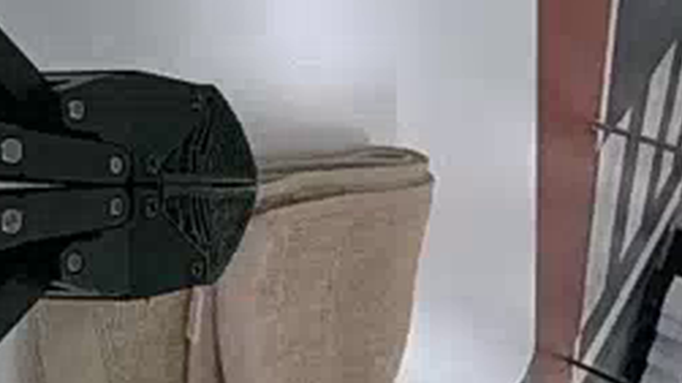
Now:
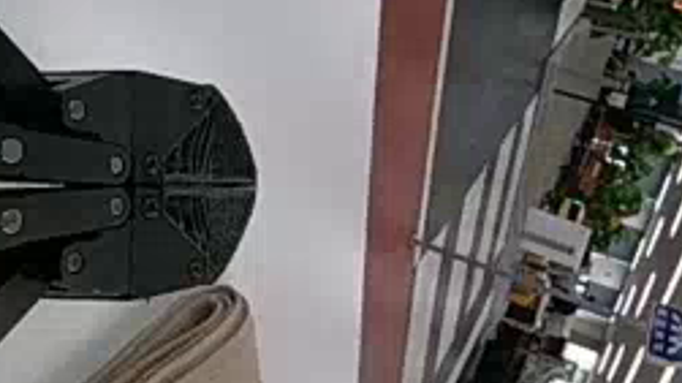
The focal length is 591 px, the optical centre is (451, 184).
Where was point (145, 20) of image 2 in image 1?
out of view
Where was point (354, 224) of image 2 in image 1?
[522, 67]
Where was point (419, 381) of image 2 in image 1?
[605, 267]
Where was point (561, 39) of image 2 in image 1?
out of view
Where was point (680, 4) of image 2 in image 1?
out of view
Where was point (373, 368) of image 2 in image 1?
[556, 253]
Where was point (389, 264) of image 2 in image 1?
[570, 149]
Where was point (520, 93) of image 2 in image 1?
out of view
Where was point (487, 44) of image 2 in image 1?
out of view
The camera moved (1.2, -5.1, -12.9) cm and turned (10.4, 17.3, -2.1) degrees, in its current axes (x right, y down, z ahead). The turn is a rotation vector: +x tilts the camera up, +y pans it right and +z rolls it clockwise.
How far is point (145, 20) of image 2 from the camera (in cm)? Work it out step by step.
Match in image 1: out of view, so can't triangulate
Depth by eye ≈ 32.0 cm
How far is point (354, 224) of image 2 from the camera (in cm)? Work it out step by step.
Match in image 1: (522, 67)
Lens distortion: small
Corrected for the turn = (522, 67) rotated by (-10.4, -17.3, 2.1) degrees = (344, 175)
Disparity in y = 175 - 224 = -49 px
Pixels from centre = 175 - 184 = -9 px
Depth = (focal length * move down - pixels from centre * move ahead) / disparity = (591 * (-5.1) - (-9) * (-12.9)) / (-49) = (-3014.1 - 116.1) / (-49) = -3130.2 / (-49) = 63.9 cm
